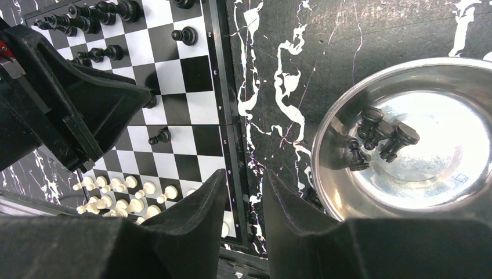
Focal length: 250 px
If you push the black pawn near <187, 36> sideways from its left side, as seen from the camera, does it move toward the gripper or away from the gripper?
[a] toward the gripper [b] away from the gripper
a
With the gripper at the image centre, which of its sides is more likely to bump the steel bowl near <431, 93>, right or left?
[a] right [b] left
a
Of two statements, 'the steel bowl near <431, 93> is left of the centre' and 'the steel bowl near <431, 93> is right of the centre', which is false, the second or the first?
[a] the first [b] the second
a
